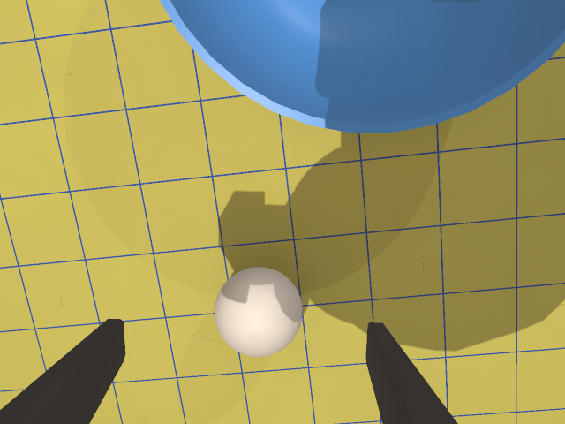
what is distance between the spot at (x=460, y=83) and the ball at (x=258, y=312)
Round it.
Roughly 5 inches.

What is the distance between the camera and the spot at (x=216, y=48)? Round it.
Roughly 7 inches.

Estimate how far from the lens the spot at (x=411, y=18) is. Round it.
Roughly 8 inches.

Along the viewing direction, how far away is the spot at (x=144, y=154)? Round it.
Roughly 9 inches.

